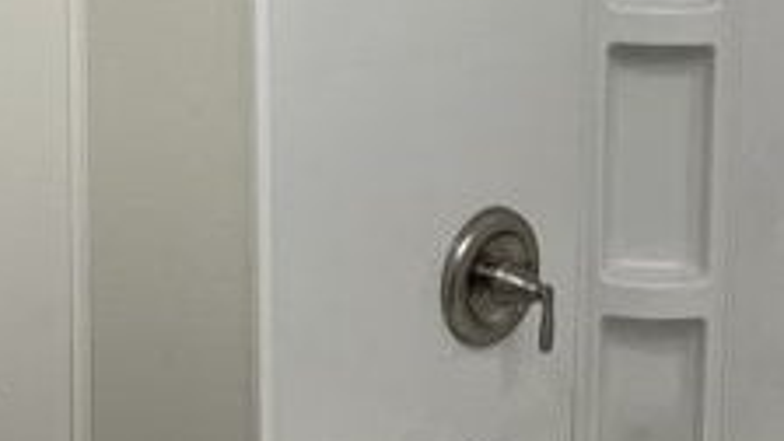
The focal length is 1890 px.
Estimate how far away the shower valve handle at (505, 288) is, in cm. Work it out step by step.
Opposite edges: (495, 205), (495, 349)
Actual size ≈ 17.6 cm
Size in pixels = 349 − 205 = 144 px
Depth = focal length × actual size ÷ size in pixels = 1890 × 17.6 ÷ 144 = 231.0 cm
